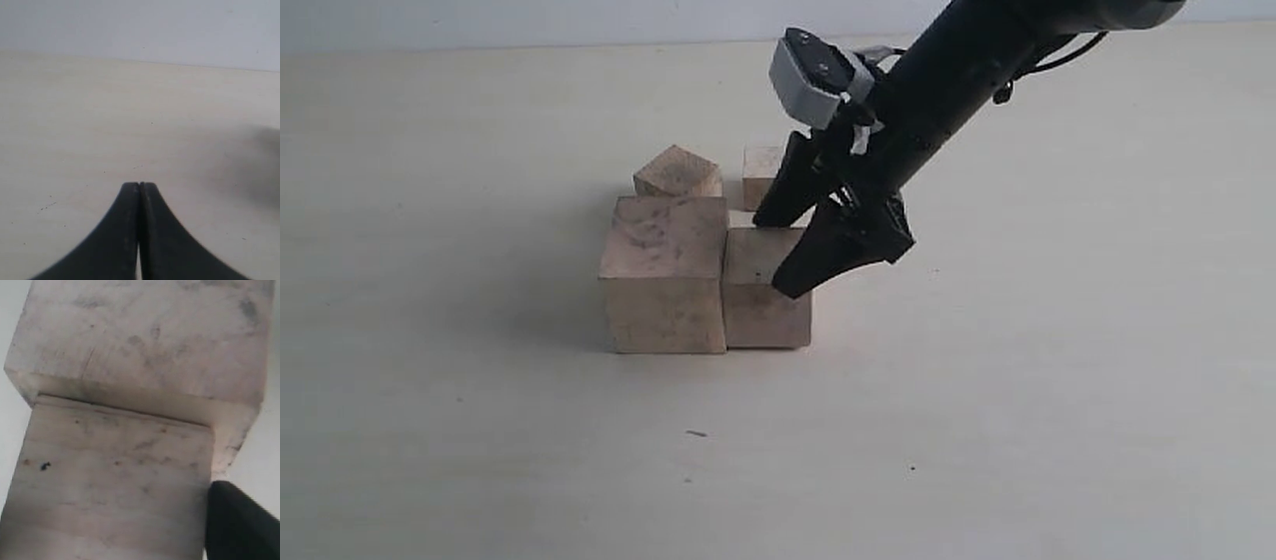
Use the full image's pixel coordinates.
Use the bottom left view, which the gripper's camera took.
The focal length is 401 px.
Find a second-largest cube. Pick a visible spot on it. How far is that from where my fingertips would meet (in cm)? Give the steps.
Where the fingertips would meet: pixel (102, 513), depth: about 12.0 cm
Second-largest cube: pixel (107, 522), depth: about 11.3 cm
Ahead = object depth - fingertip depth = 11.3 - 12.0 = -0.7 cm
Right of the fingertips: about 0.1 cm
Down from the fingertips: about 0.0 cm
Distance = sqrt(ahead^2 + right^2 + down^2) = sqrt((-0.7)^2 + 0.1^2 + 0.0^2) = 0.7 cm
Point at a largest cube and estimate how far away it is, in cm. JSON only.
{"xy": [156, 309], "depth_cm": 11.8}
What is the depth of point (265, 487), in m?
0.171
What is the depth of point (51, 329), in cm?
12.2
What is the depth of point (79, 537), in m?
0.113
